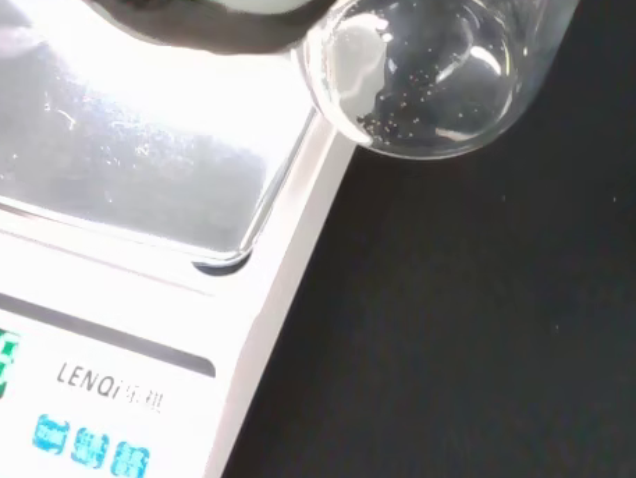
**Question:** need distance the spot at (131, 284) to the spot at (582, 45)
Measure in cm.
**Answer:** Close to 25.2 cm.

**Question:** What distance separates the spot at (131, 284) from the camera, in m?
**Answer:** Roughly 0.332 m.

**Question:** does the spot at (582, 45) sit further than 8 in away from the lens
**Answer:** yes

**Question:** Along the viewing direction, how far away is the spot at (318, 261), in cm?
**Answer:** 39.2 cm, roughly.

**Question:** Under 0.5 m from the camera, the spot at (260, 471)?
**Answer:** yes

